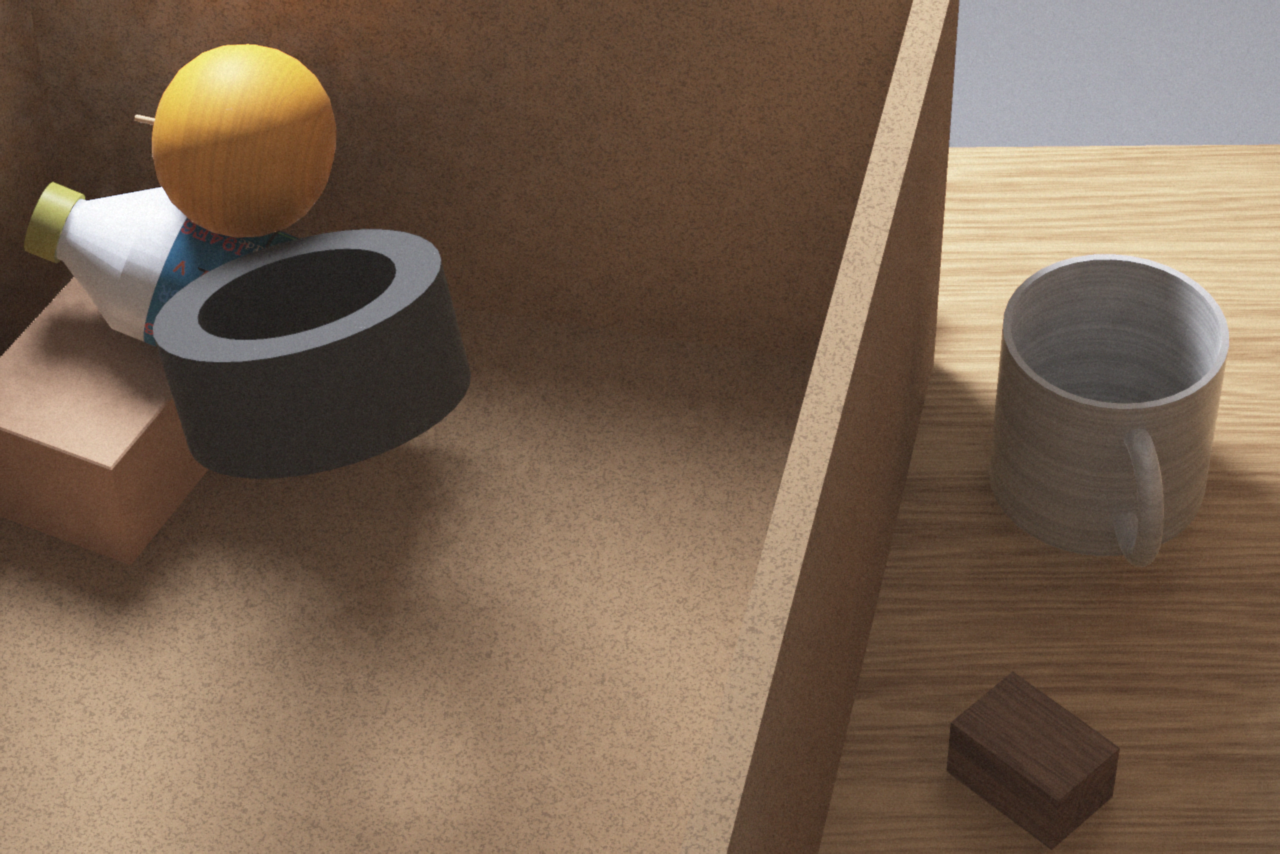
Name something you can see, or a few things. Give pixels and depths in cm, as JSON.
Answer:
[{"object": "box", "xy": [89, 432], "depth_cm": 121.3}, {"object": "block", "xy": [1032, 760], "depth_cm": 112.8}]

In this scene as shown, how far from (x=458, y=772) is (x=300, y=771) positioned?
6.0cm

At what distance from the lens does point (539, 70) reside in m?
1.238

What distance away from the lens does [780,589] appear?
93.5 centimetres

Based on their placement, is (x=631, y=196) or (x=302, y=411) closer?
(x=302, y=411)

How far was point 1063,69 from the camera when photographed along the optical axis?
109.63 inches

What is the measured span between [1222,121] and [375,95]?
1.597 meters

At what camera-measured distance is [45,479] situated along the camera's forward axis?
1.226 meters

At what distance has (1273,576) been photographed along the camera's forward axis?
1.229m

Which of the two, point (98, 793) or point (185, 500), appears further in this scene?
point (185, 500)

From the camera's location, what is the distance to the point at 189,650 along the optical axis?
120.8 cm

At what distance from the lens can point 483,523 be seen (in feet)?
4.111

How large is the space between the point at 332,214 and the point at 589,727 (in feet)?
0.912

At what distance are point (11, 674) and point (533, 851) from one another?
0.226m

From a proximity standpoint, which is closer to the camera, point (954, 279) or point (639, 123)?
point (639, 123)

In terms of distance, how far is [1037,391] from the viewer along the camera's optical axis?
3.914 ft

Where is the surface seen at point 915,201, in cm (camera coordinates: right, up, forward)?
(10.2, 8.3, 112.8)

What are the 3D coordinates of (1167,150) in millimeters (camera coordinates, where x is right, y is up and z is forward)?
(245, 128, 1416)
